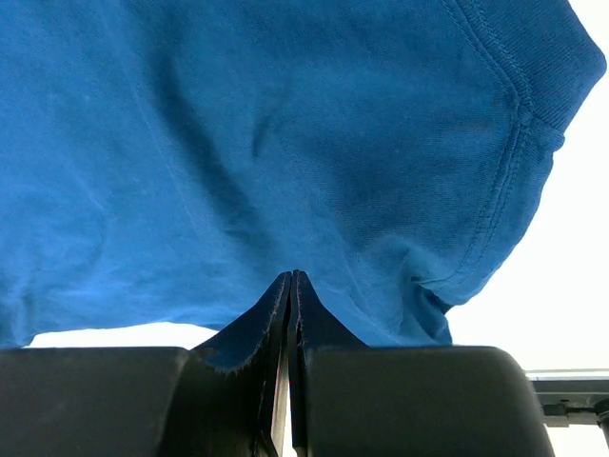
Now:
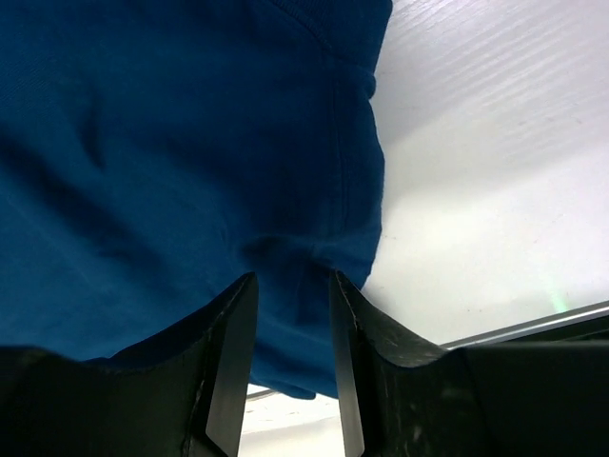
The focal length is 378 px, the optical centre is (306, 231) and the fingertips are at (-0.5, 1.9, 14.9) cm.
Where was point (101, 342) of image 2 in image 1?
[187, 304]
